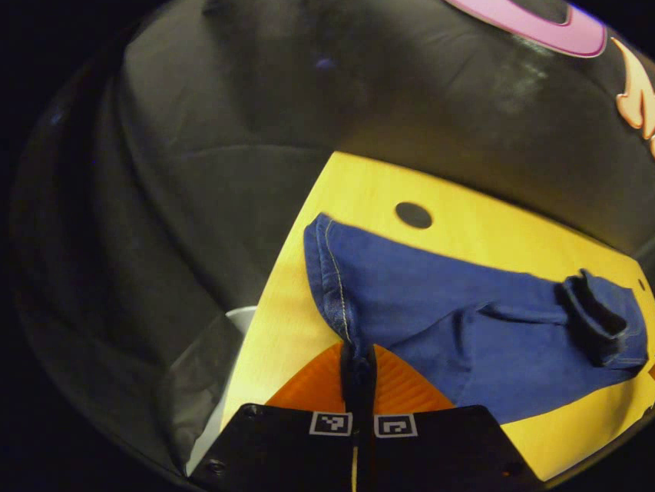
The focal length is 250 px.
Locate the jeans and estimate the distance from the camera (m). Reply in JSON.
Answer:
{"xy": [458, 312], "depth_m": 0.182}

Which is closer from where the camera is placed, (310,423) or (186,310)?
(310,423)

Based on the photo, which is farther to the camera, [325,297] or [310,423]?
[325,297]

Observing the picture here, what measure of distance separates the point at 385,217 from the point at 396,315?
0.133 metres

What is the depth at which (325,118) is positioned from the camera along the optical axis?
307 mm

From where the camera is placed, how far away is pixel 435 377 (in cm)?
13.9

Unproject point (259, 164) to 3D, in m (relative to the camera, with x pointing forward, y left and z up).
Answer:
(0.385, 0.119, 0.153)

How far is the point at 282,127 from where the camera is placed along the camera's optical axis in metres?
0.331

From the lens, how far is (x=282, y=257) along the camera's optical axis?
21.0 cm

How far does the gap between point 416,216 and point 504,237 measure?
0.138m

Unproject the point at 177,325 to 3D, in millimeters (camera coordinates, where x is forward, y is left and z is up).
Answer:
(442, 336, -192)

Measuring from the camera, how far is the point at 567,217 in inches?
12.09

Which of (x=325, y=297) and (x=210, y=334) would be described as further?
(x=210, y=334)

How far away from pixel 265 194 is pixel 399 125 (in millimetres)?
265

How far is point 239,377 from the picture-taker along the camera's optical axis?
0.136 metres

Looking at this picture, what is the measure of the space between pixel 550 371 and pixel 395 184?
12.84 inches

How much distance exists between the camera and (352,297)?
18.8 cm

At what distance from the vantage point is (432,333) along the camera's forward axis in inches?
6.59
